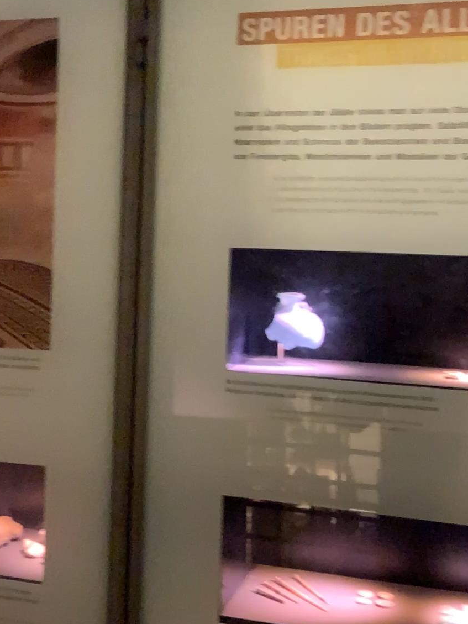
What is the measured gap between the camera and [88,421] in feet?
3.79

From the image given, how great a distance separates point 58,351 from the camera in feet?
3.80

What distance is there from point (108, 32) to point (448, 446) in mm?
658

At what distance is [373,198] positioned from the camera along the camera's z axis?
104 centimetres

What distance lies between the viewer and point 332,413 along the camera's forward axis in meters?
1.06

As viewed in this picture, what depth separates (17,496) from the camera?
1.42 metres

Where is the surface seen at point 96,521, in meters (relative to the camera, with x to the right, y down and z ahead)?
(-0.18, 0.27, 1.16)

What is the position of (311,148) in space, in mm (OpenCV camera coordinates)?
(94, -195, 1051)

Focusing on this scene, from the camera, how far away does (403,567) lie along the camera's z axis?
128cm

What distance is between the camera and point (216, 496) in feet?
3.64

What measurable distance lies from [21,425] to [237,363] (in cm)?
31

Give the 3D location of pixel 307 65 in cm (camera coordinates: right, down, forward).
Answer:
(9, -30, 105)

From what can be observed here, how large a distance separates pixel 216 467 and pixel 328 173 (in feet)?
1.25

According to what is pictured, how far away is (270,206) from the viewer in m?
1.07

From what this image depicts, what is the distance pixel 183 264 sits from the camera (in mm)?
1101

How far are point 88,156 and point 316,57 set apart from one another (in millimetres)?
319
